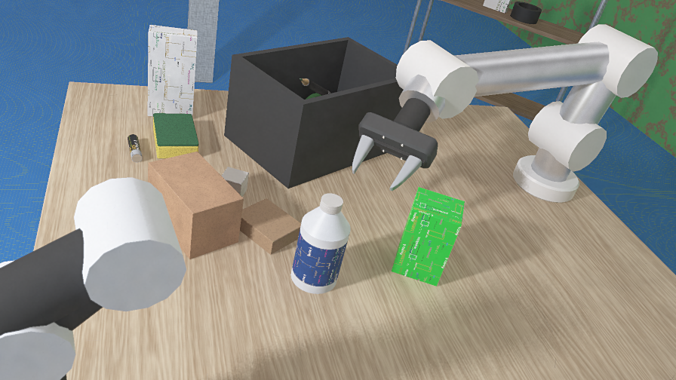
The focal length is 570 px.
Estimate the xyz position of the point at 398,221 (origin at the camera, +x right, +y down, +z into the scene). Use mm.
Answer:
(107, 55, 1011)

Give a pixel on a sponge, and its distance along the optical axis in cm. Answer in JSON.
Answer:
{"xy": [174, 134], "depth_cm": 103.6}

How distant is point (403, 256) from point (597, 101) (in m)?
0.51

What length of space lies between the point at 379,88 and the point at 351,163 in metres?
0.16

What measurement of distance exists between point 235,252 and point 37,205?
1184mm

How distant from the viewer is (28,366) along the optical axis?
17.15 inches

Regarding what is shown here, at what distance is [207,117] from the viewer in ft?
3.85

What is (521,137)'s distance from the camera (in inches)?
54.69

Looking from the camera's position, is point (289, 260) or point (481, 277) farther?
point (481, 277)

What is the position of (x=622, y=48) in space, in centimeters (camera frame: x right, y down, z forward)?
(50.8, -25.2, 102.3)

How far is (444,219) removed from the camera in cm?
82.6

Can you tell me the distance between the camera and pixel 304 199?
1.01m

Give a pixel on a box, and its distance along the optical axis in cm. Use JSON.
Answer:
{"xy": [198, 203], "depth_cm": 80.5}

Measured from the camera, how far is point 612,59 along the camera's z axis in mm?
1029

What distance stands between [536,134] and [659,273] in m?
0.34

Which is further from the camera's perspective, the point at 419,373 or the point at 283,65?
the point at 283,65

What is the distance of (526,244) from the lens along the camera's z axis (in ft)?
3.38

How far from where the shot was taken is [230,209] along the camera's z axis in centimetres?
82.9

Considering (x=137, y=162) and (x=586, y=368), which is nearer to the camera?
(x=586, y=368)
